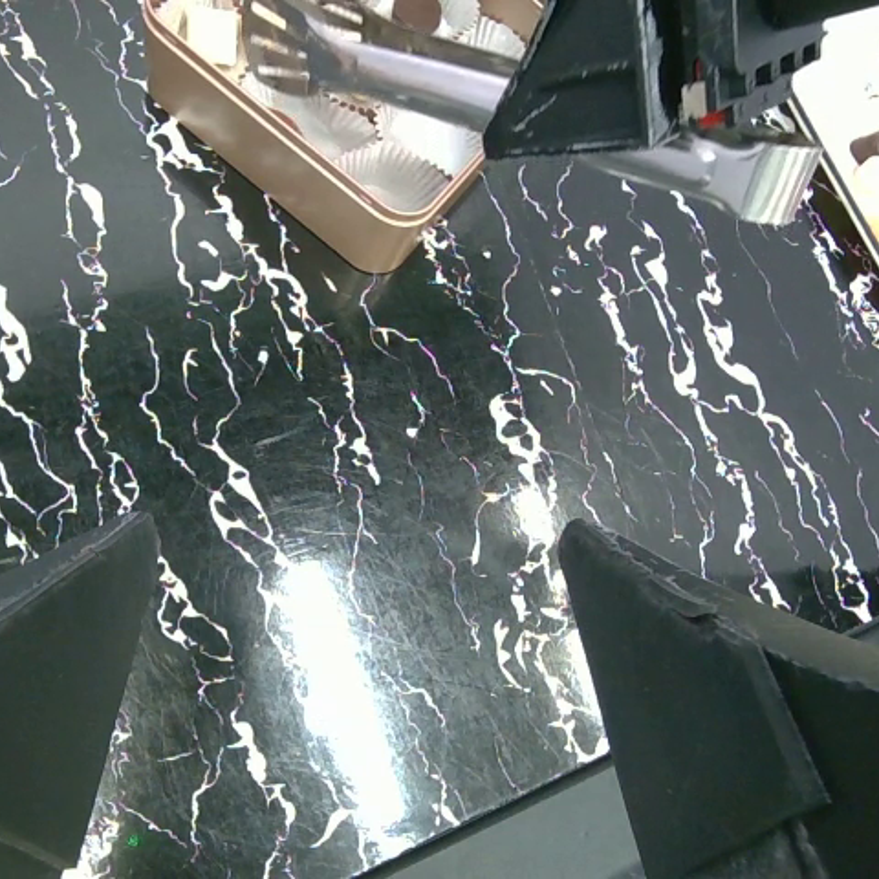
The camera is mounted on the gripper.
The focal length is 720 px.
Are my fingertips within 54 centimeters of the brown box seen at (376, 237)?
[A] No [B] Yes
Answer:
B
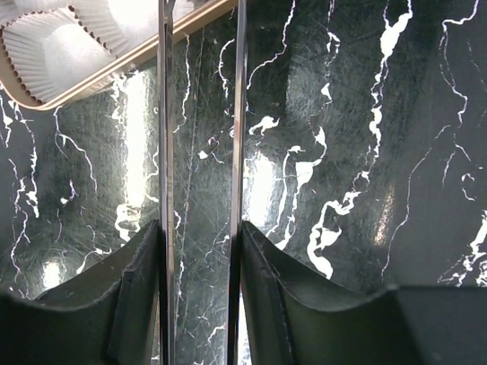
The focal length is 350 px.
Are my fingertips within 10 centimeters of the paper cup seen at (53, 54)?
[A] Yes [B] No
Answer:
B
